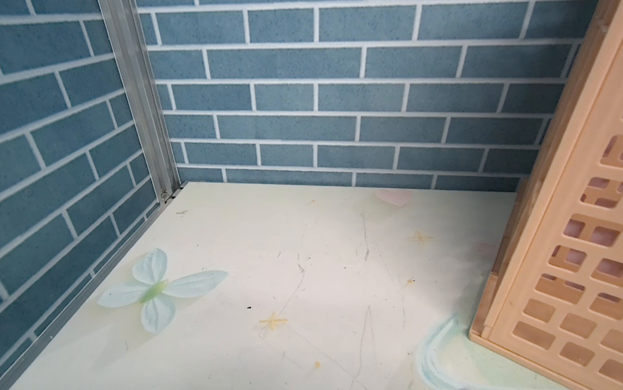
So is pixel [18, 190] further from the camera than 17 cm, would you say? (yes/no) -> Yes.
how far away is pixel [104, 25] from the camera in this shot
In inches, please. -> Approx. 15.0 in.
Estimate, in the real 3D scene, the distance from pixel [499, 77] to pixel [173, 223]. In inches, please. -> Approx. 18.3 in.
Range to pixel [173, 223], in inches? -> Approx. 15.9 in.
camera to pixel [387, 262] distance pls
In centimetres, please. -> Approx. 32.6 cm.
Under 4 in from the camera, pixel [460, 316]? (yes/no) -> No.
